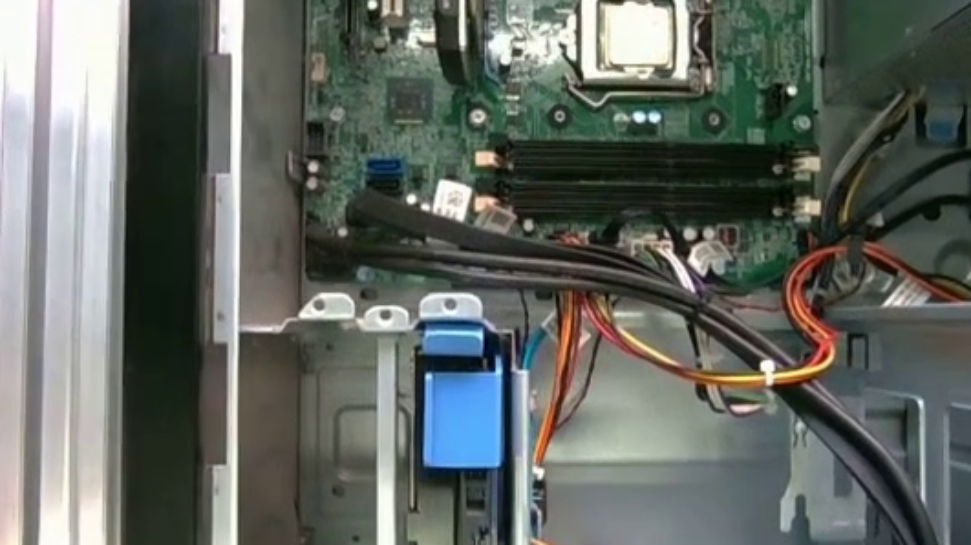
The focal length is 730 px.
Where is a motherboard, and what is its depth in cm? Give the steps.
Position in the image: (564, 46)
Endpoints: (308, 71), (812, 71)
Apparent size = 812 - 308 = 504 px
Actual size: about 24.4 cm
Distance from the camera = focal length * actual size / apparent size = 730 * 24.4 / 504 = 35.3 cm
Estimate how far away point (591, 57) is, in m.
0.344
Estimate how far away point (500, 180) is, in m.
0.338
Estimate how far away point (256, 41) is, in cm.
27.5
